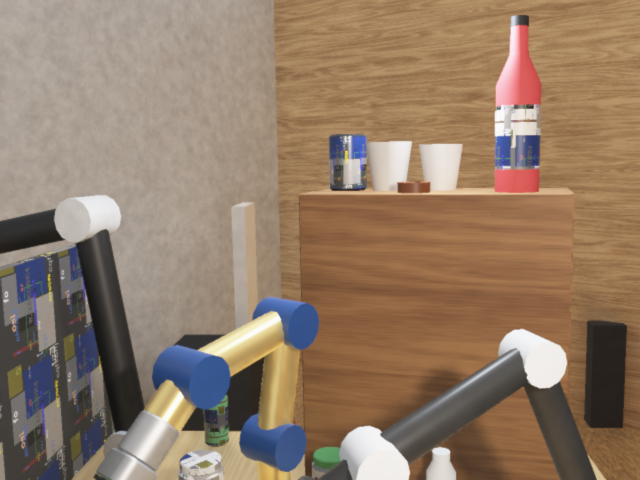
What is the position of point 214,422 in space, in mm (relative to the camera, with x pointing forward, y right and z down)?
(1484, -231, 399)

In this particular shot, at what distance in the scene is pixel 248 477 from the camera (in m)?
1.351

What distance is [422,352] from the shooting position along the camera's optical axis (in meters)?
1.206

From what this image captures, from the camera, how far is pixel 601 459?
3184 millimetres

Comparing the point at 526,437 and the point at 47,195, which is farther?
the point at 47,195

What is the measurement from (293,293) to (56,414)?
339.6cm

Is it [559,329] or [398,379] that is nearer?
[559,329]

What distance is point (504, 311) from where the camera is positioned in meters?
1.156

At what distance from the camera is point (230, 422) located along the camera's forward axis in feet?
10.843

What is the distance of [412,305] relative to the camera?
47.25 inches

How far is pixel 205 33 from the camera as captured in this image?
13.046 ft

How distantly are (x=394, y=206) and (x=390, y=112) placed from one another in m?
3.016

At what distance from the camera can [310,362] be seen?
126.9cm

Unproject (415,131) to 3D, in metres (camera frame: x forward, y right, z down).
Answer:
(4.025, 0.566, -0.644)

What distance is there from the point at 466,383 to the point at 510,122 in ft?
1.857

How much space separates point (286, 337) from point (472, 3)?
3.208 m

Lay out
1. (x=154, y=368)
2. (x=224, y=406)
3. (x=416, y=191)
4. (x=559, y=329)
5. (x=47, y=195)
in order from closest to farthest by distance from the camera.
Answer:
(x=154, y=368) < (x=559, y=329) < (x=416, y=191) < (x=224, y=406) < (x=47, y=195)
